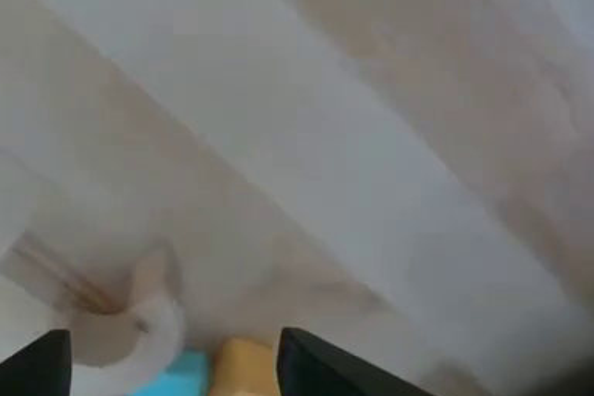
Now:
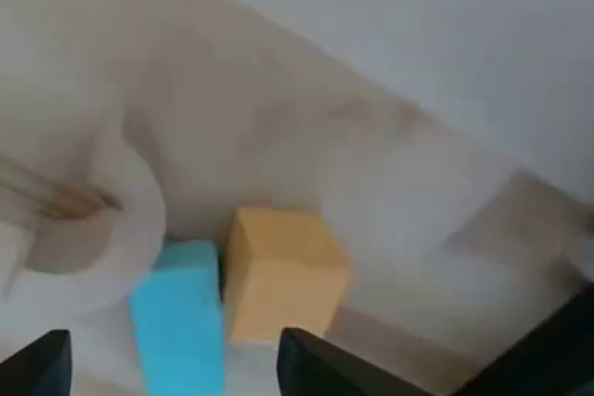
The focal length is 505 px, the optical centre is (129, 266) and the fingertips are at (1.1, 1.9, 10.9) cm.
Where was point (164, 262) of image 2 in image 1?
[168, 370]
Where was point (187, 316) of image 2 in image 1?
out of view
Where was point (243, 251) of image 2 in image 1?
[229, 372]
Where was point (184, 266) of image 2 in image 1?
[180, 373]
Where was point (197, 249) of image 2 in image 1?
[192, 360]
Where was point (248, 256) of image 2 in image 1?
[232, 377]
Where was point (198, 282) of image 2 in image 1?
[188, 387]
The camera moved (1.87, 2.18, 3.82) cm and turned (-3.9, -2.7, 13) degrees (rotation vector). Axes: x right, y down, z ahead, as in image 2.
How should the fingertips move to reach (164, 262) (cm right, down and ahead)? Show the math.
Match in image 1: (168, 370)
Lens distortion: small
Without the rotation = (168, 370) rotated by (3.9, 2.7, -13) degrees = (210, 321)
Shift in y = 321 - 262 = 59 px
Pixels from centre = 321 - 266 = 55 px
Depth = (focal length * move down - pixels from centre * move ahead) / shift = (505 * 2.18 - 55 * 3.82) / 59 = (1100.9 - 210.1) / 59 = 890.8 / 59 = 15.1 cm
Right of the camera = (x - centre x) * depth / focal length = (164 - 129) * 15.1 / 505 = 1.0 cm
Down from the camera = (y - centre y) * depth / focal length = (262 - 266) * 15.1 / 505 = -0.1 cm
From the fingertips = (right, down, depth) - fingertips = (1.0, -0.1, 15.1) - (1.1, 1.9, 10.9) = (-0.1, -2.0, 4.2) cm
Between the fingers? no
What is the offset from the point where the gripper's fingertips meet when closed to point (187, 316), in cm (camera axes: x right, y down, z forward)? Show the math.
Match in image 1: out of view, so can't triangulate
Depth by eye: about 16.4 cm
Right of the camera = (x - centre x) * depth / focal length = (187 - 129) * 16.4 / 505 = 1.9 cm
Down from the camera = (y - centre y) * depth / focal length = (316 - 266) * 16.4 / 505 = 1.6 cm
From the fingertips = (right, down, depth) - fingertips = (1.9, 1.6, 16.4) - (1.1, 1.9, 10.9) = (0.8, -0.3, 5.5) cm
Between the fingers? no
